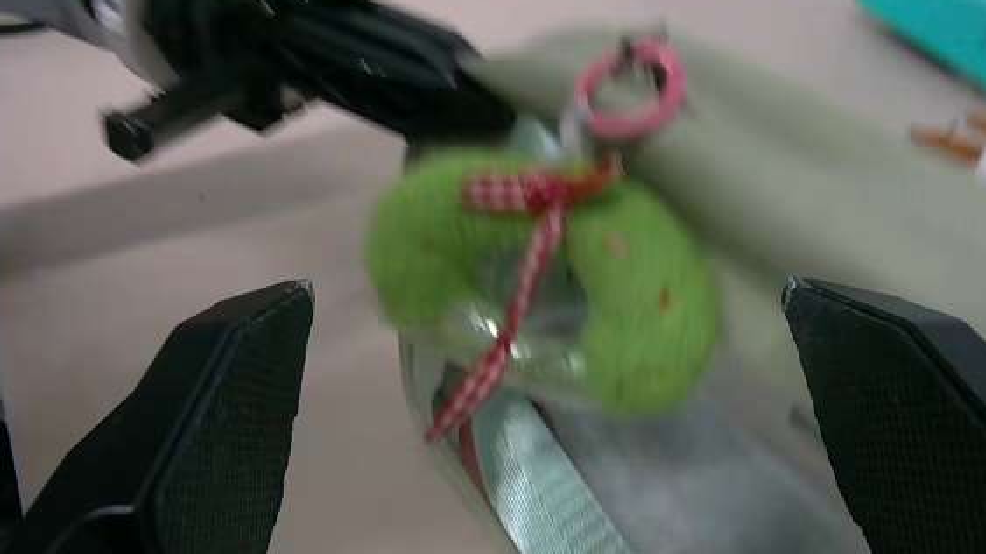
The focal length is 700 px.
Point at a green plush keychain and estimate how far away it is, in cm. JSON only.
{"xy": [464, 213], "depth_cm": 13.2}
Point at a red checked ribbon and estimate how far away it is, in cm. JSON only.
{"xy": [550, 195], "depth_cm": 12.5}
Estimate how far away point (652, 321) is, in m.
0.125
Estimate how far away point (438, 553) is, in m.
0.229
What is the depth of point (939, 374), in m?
0.069
